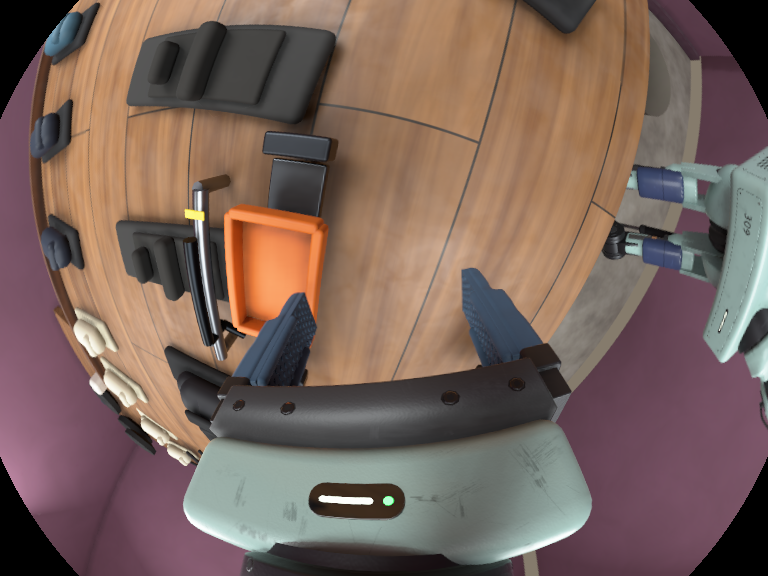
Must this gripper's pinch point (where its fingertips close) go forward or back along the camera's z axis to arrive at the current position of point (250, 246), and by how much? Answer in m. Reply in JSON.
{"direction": "forward", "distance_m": 0.022}

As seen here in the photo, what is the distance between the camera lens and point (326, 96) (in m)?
0.16

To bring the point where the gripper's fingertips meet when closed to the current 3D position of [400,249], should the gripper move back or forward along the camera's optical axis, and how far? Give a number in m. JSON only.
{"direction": "forward", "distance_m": 0.079}

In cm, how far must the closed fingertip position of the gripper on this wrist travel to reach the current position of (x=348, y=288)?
11.0

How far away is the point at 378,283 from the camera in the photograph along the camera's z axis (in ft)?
0.83

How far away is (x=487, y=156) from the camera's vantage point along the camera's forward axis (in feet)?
0.60

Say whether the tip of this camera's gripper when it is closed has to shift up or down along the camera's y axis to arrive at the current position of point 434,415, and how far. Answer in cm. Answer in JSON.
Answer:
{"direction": "down", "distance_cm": 2.2}

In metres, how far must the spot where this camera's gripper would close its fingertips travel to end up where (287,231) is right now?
0.09

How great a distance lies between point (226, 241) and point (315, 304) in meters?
0.08

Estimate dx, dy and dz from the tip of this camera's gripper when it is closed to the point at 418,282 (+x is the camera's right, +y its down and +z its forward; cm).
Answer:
(3.4, -1.3, 9.6)

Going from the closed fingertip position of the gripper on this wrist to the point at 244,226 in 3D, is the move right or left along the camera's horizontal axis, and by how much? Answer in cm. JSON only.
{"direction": "left", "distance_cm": 10.5}

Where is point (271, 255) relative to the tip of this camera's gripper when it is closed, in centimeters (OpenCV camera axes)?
(-8.6, -3.2, 2.5)

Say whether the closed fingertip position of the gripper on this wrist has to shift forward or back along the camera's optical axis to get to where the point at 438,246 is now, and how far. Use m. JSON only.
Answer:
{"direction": "forward", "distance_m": 0.076}

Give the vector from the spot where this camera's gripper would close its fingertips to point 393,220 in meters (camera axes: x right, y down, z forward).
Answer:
(0.008, -0.068, 0.066)

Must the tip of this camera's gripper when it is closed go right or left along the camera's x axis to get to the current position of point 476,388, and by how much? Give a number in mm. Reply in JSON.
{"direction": "right", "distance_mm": 23}

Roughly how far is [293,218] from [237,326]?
0.379ft

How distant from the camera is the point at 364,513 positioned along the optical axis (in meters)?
0.03

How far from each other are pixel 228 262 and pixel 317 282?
0.07 meters

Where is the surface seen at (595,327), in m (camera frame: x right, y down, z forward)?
(1.305, 0.244, 1.163)

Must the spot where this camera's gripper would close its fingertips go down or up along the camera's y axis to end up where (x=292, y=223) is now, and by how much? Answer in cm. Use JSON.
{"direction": "up", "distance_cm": 4.8}
